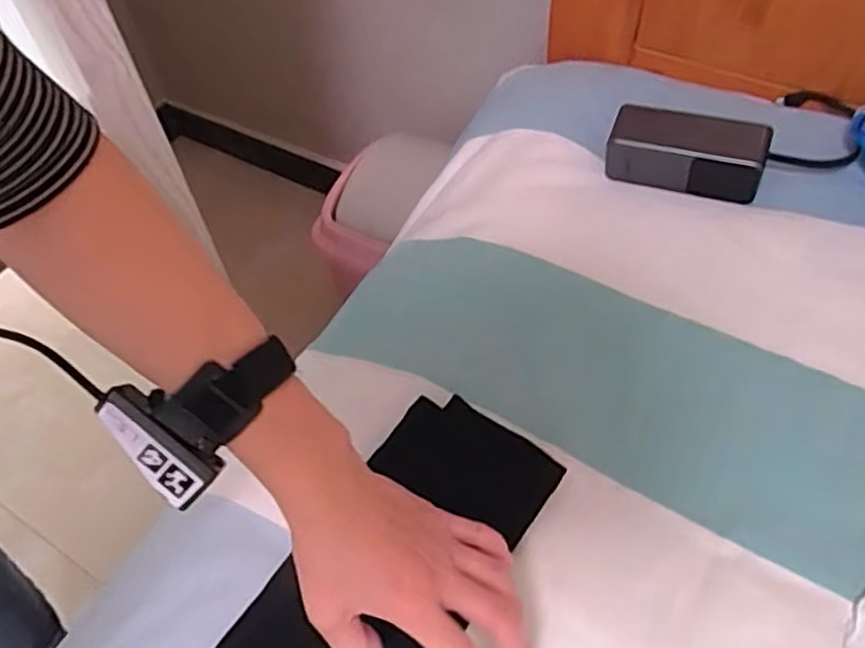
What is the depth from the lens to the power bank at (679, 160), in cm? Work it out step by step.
Edge pixels: (609, 137), (765, 166)
Real size parallel to the image plane: about 14.2 cm
Apparent size = sqrt((765 - 609)^2 + (166 - 137)^2) = 159 px
Focal length: about 680 px
Distance = focal length * real size / apparent size = 680 * 14.2 / 159 = 60.7 cm
